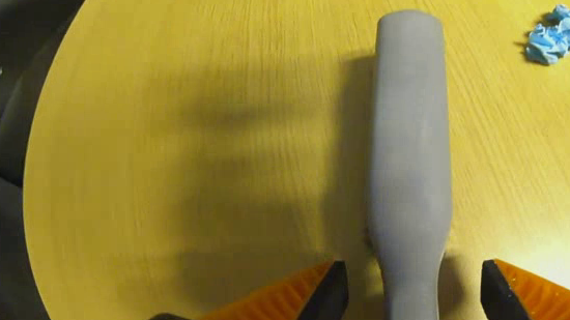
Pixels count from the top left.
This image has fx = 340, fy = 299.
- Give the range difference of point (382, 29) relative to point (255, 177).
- Roughly -4.7 centimetres
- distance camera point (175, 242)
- Roughly 18.9 centimetres
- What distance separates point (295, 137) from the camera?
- Roughly 18.9 centimetres
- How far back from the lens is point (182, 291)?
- Roughly 17.7 centimetres
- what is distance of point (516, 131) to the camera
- Roughly 15.0 centimetres
